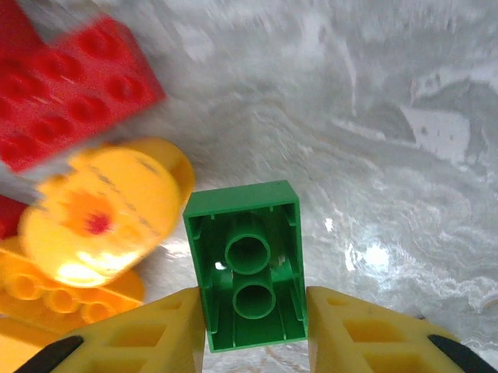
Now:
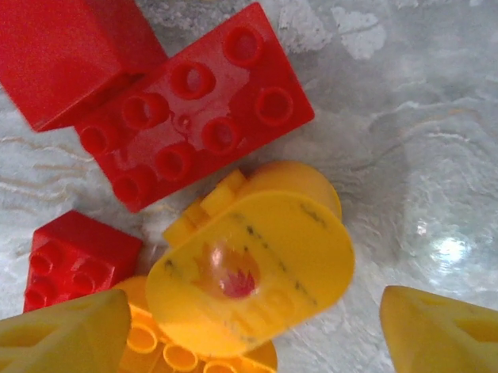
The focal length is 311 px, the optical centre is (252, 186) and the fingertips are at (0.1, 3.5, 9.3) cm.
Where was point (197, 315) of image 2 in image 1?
[65, 251]
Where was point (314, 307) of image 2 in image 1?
[156, 237]
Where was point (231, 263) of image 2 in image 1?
[90, 205]
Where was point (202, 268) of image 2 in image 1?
[66, 210]
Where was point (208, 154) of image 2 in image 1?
[75, 125]
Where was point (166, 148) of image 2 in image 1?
[40, 120]
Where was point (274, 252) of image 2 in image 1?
[122, 195]
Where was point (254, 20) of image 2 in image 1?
[106, 28]
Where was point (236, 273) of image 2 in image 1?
[95, 213]
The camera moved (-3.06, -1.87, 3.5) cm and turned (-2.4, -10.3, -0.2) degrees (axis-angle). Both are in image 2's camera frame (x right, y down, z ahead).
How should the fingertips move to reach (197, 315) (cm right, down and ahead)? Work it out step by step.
In image 1: (65, 251)
Lens distortion: small
Corrected for the turn = (65, 251) rotated by (2.4, 10.3, 0.2) degrees = (135, 232)
Shift in y = 232 - 315 = -83 px
Pixels from centre = 232 - 186 = 46 px
Depth = (focal length · move down - pixels from centre · move ahead) / shift = (311 · (-1.87) - 46 · 3.5) / (-83) = (-581.57 - 161) / (-83) = -742.57 / (-83) = 8.9 cm
Right of the camera = (x - centre x) · depth / focal length = (197 - 252) · 8.9 / 311 = -1.6 cm
Down from the camera = (y - centre y) · depth / focal length = (315 - 186) · 8.9 / 311 = 3.7 cm
From the fingertips = (right, down, depth) - fingertips = (-1.6, 3.7, 8.9) - (0.1, 3.5, 9.3) = (-1.7, 0.2, -0.4) cm
Is that point where the fingertips would close? yes
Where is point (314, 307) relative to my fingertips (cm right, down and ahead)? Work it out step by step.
In image 1: (156, 237)
Lens distortion: small
Corrected for the turn = (156, 237) rotated by (2.4, 10.3, 0.2) degrees = (215, 222)
Shift in x = 215 - 314 = -99 px
Pixels from centre = 215 - 252 = -37 px
Depth = (focal length · move right - pixels from centre · move ahead) / shift = (311 · (-3.06) - (-37) · 3.5) / (-99) = (-951.66 - (-129.5)) / (-99) = -822.16 / (-99) = 8.3 cm
Right of the camera = (x - centre x) · depth / focal length = (314 - 252) · 8.3 / 311 = 1.7 cm
Down from the camera = (y - centre y) · depth / focal length = (307 - 186) · 8.3 / 311 = 3.2 cm
From the fingertips = (right, down, depth) - fingertips = (1.7, 3.2, 8.3) - (0.1, 3.5, 9.3) = (1.6, -0.3, -1.0) cm
Is that point where the fingertips would close? yes
